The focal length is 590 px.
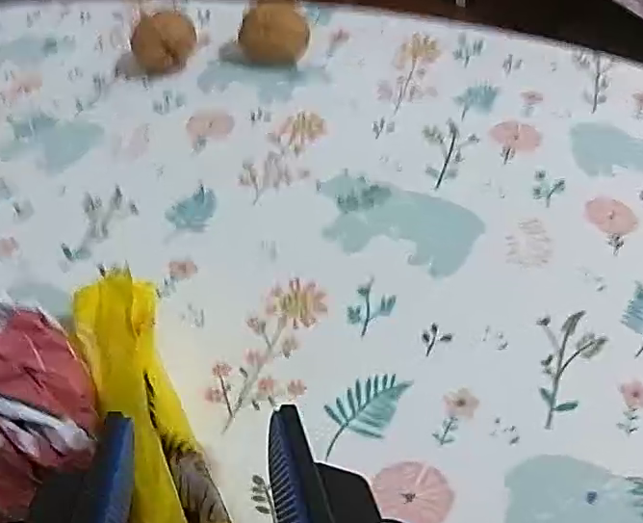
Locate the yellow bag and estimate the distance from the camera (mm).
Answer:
(144, 402), 139 mm

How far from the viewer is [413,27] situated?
30.7 cm

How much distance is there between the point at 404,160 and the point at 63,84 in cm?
19.7

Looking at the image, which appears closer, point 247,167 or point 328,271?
point 328,271

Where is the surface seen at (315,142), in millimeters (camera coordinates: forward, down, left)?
(255, -52, 2)

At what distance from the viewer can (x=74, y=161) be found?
0.831 feet

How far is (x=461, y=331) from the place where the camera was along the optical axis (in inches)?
7.45

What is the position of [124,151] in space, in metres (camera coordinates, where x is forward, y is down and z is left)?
(0.257, -0.051, 0.088)

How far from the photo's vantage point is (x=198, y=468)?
0.14 m

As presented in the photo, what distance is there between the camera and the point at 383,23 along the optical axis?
1.016ft

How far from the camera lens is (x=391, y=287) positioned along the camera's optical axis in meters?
0.20

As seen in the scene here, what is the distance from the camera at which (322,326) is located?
0.631 feet

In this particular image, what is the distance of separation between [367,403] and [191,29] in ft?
0.71

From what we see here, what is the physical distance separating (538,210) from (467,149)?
43mm

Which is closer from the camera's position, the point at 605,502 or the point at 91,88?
the point at 605,502

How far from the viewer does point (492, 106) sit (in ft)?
0.88

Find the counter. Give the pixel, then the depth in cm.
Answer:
(486, 315), 19.3 cm

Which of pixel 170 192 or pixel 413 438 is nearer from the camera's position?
pixel 413 438
